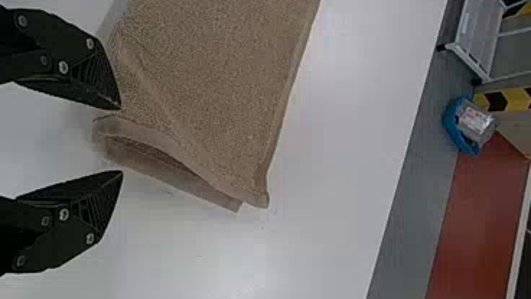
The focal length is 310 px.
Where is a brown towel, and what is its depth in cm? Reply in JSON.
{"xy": [207, 42], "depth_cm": 27.6}
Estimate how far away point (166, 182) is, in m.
0.255
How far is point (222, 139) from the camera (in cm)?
27.9
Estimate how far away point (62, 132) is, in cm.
22.8
